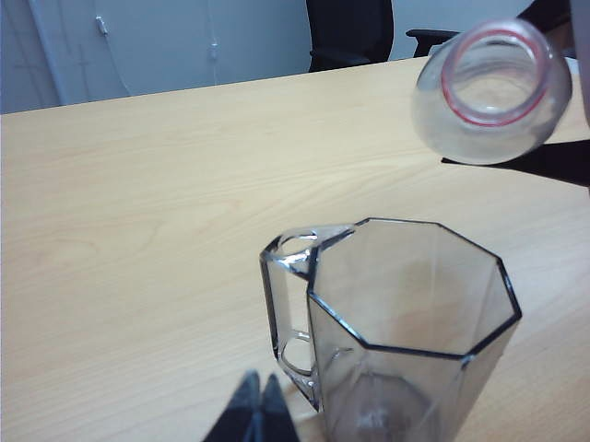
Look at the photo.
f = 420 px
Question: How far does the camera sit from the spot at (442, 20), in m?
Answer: 2.199 m

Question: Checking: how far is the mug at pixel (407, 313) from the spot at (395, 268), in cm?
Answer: 2.9 cm

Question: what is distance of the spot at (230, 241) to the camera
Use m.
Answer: 0.355 m

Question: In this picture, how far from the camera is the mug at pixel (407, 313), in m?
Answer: 0.220 m

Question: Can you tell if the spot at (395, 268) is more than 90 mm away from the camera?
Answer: Yes

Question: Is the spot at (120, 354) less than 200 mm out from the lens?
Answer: No

